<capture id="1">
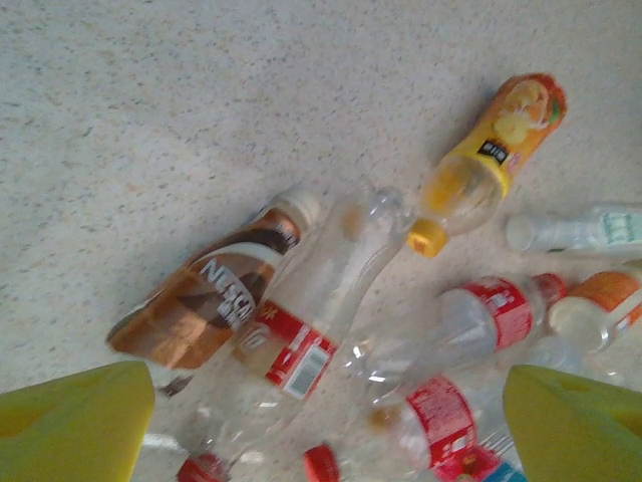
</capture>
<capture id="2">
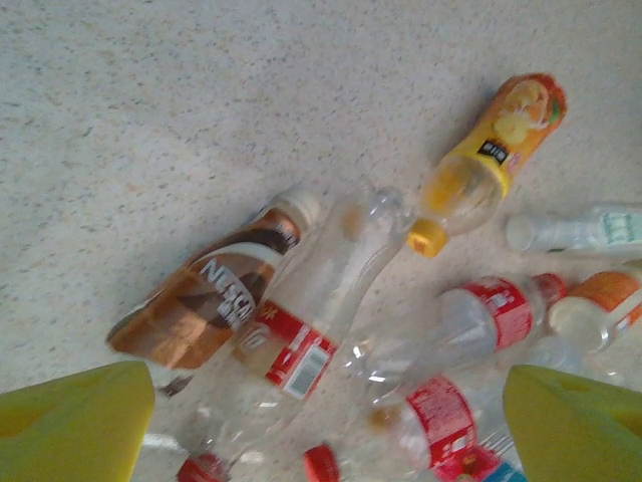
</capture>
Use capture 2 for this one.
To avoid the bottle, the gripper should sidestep left.
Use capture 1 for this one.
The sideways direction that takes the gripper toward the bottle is right.
